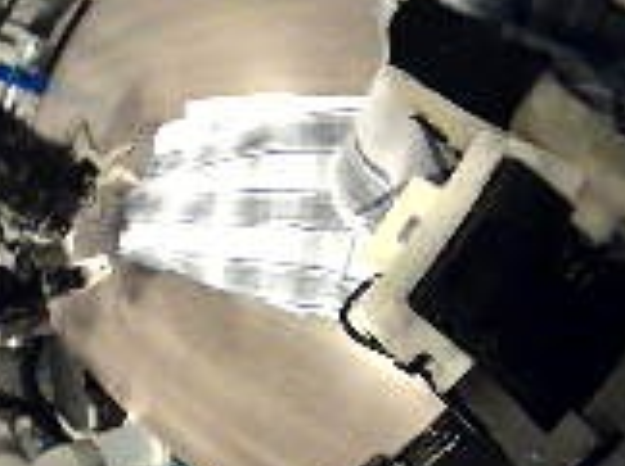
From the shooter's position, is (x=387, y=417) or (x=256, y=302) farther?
(x=256, y=302)

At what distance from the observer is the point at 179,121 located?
0.337 metres

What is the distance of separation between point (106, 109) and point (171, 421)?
1.792 ft

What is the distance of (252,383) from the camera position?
250 millimetres

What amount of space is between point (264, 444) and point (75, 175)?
329mm

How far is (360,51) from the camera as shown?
0.263 meters

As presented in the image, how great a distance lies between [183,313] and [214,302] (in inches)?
1.97

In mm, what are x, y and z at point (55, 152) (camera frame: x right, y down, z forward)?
(-233, -90, 210)

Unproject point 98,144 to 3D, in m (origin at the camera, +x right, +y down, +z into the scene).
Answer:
(-0.375, -0.180, 0.441)

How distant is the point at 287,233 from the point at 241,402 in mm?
176

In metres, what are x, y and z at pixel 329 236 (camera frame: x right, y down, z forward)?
(0.014, 0.003, 0.236)

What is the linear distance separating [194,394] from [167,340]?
0.243 feet

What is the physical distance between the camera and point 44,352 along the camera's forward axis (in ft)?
3.561

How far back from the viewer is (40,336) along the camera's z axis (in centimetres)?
106.2

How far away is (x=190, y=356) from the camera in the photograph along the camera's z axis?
28.5 centimetres

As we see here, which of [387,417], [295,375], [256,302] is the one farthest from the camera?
[256,302]

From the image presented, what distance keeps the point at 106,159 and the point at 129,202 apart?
84 mm

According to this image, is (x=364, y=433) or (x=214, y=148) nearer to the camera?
(x=364, y=433)

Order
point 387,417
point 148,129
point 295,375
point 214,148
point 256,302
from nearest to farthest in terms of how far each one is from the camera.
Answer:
point 387,417 < point 295,375 < point 256,302 < point 214,148 < point 148,129

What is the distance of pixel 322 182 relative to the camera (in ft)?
0.802

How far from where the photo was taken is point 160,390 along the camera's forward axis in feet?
0.979

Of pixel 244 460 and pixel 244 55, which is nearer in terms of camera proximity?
pixel 244 460

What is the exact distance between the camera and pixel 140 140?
37.9cm
